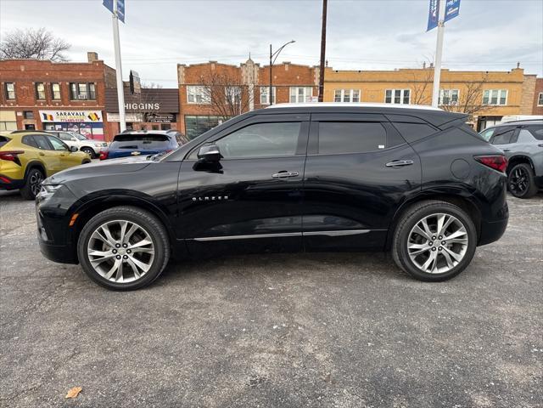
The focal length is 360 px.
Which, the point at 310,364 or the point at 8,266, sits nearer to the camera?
the point at 310,364

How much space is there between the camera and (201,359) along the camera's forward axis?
2.45 meters

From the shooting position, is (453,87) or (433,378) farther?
(453,87)

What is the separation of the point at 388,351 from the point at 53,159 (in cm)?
898

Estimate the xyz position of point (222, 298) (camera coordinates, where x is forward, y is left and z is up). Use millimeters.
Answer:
(3330, 453, -878)

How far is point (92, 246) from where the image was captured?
342cm

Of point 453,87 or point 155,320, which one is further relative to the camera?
point 453,87

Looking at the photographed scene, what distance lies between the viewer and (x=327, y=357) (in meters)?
2.47

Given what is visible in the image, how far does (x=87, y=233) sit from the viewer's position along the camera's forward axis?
3.37 m

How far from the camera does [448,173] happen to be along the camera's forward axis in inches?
139

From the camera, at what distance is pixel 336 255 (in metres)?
4.44

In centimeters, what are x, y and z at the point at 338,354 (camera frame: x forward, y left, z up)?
(251, -47, -105)

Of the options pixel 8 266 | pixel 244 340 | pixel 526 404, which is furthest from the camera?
pixel 8 266

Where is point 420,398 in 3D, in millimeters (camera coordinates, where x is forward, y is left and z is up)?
(2090, -868, -1130)

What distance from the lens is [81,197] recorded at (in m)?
3.38

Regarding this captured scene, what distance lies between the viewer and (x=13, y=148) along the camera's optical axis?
25.5 feet

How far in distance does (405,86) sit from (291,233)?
129ft

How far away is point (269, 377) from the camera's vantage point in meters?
2.28

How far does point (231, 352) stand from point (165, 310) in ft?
2.88

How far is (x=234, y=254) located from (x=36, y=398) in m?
1.91

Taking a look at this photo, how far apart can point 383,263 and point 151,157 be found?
9.52 feet

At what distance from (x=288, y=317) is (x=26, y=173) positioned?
302 inches

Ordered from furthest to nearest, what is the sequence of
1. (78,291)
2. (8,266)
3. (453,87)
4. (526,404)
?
(453,87)
(8,266)
(78,291)
(526,404)
